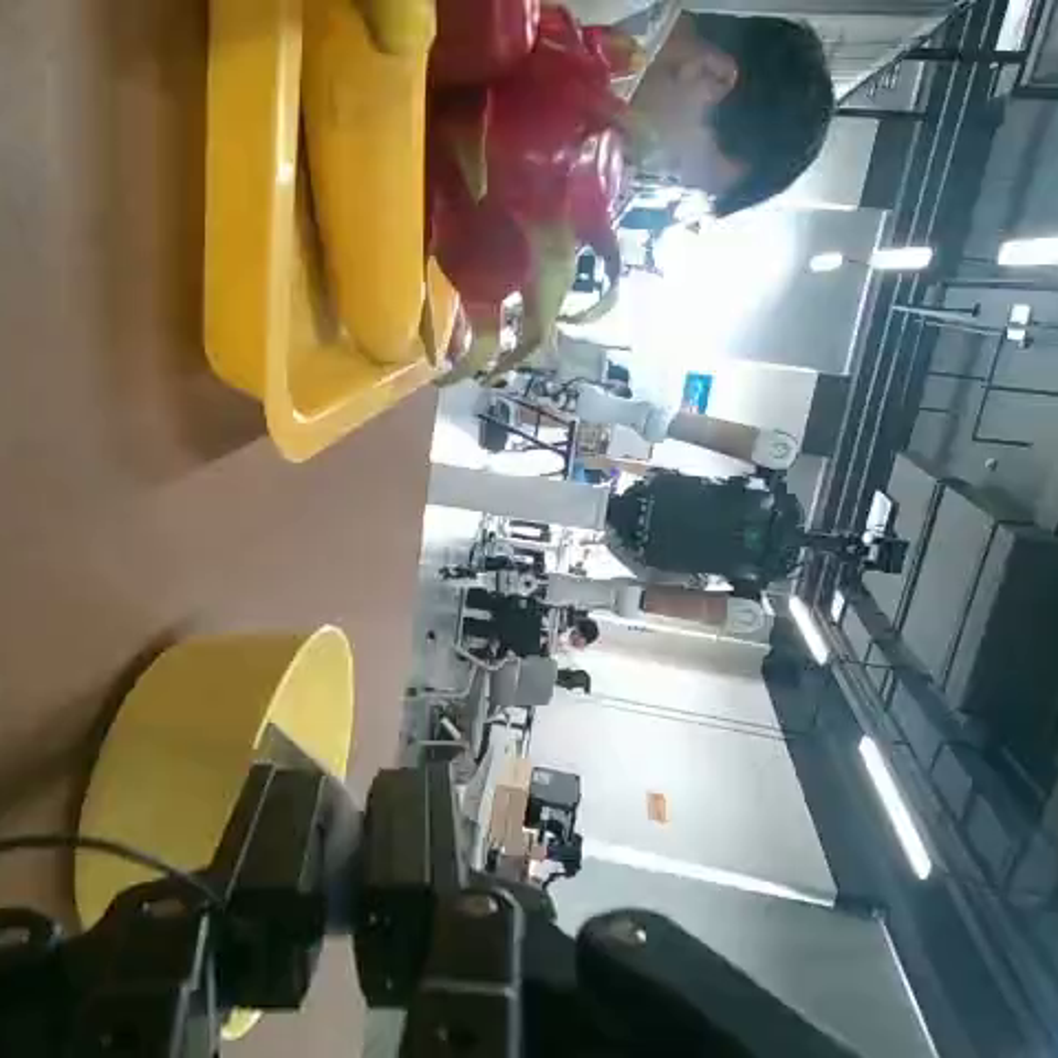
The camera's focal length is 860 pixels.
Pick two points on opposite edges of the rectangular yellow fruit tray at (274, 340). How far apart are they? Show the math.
Physical size ~ 12.2 cm
Opposite edges: (210, 52), (346, 432)
Size in the image = sqrt((346 - 210)**2 + (432 - 52)**2) = 404 px
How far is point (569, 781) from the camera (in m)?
2.64
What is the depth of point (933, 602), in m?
5.81
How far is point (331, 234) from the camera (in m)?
0.30
